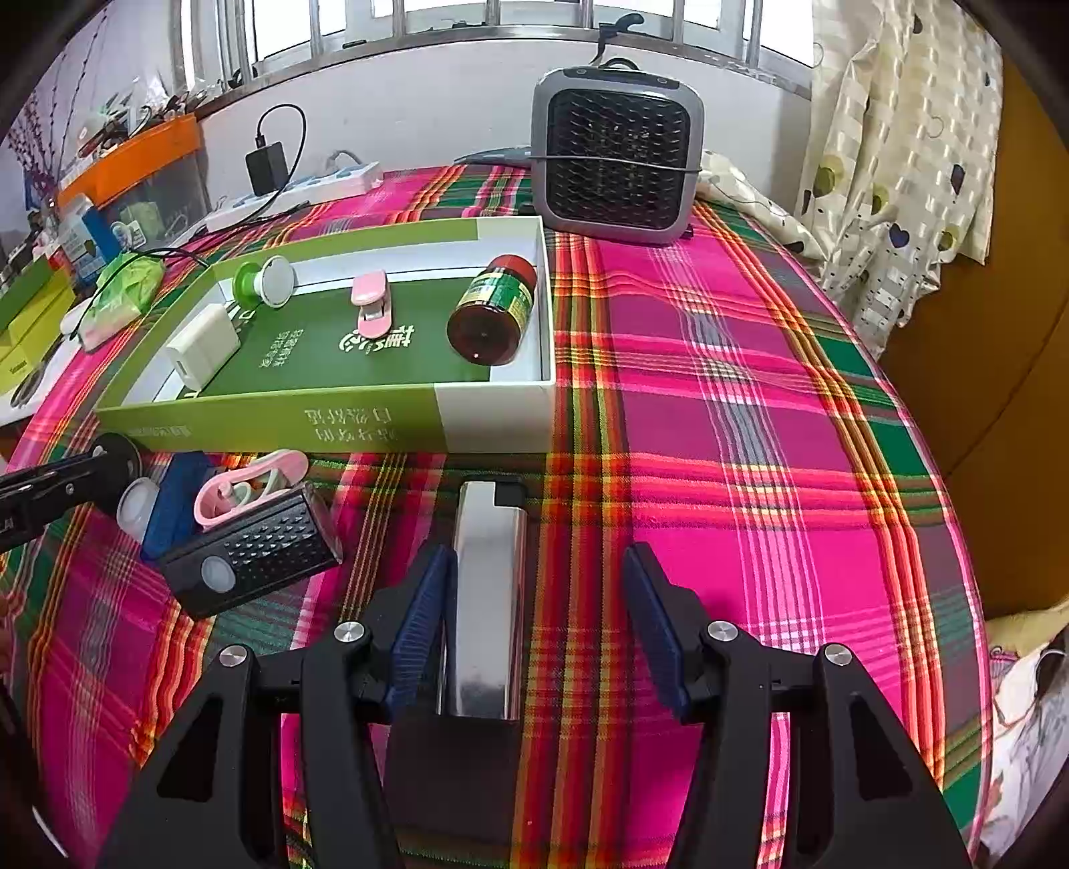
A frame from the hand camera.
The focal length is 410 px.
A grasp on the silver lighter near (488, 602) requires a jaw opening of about 2 centimetres.
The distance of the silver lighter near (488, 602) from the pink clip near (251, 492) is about 9 centimetres.
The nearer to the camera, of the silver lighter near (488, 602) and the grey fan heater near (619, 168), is the silver lighter.
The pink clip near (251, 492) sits 12 centimetres from the camera.
